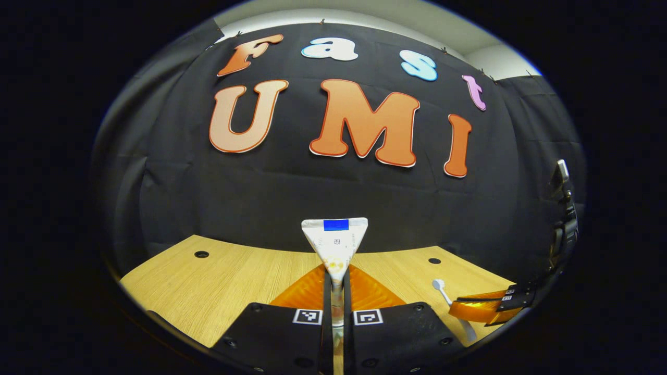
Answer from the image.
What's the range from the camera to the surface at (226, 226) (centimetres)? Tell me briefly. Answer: In this image, the depth of the surface at (226, 226) is roughly 54.7 centimetres.
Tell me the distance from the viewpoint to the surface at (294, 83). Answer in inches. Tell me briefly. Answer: The surface at (294, 83) is at a depth of 19.3 inches.
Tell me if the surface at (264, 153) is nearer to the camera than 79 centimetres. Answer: Yes
